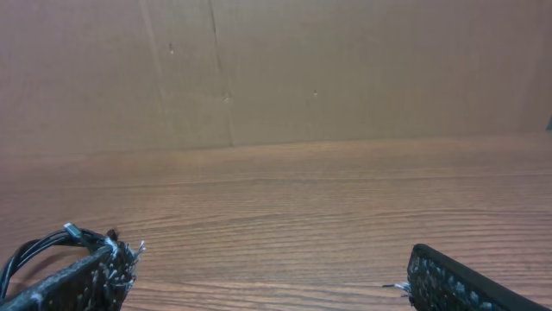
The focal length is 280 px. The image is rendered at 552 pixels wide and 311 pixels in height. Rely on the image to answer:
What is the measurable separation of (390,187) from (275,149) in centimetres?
25.3

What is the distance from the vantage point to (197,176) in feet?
1.757

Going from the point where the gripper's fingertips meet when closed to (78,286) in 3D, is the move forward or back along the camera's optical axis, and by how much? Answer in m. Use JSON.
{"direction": "back", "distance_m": 0.026}

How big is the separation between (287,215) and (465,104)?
43.9 centimetres

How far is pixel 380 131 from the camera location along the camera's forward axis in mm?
598

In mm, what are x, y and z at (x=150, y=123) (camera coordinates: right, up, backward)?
(-284, 70, -643)

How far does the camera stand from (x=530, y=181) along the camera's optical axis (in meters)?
0.416

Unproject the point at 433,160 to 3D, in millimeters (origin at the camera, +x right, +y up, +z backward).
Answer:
(287, -11, -500)

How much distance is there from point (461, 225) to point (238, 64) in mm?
466

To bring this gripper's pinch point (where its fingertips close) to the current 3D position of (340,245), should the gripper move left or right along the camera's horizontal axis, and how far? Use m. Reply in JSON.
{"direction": "right", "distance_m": 0.082}

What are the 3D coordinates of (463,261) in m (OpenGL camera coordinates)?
(0.208, -0.117, -0.303)

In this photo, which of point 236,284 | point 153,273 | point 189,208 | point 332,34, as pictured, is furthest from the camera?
point 332,34

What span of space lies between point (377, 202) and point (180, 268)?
11.09 inches

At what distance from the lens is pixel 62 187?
552mm

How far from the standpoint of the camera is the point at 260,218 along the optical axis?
403 millimetres

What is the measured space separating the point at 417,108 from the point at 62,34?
0.752 metres

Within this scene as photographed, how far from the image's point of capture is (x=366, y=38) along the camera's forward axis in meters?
0.525

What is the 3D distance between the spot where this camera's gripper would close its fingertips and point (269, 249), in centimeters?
26.8

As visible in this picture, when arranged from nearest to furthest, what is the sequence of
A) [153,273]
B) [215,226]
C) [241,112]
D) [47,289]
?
[47,289] < [153,273] < [215,226] < [241,112]

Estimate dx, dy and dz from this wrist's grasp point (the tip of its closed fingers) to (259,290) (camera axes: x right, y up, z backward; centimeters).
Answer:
(-1.5, -11.0, -20.2)

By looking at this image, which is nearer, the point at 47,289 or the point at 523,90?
the point at 47,289

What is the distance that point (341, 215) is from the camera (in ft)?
1.283

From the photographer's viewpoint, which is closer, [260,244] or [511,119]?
[260,244]

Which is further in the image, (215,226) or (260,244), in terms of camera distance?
(215,226)

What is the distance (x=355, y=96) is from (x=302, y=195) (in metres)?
0.256

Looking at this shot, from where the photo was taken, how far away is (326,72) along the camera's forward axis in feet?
1.833

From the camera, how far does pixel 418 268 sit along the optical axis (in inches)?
3.54
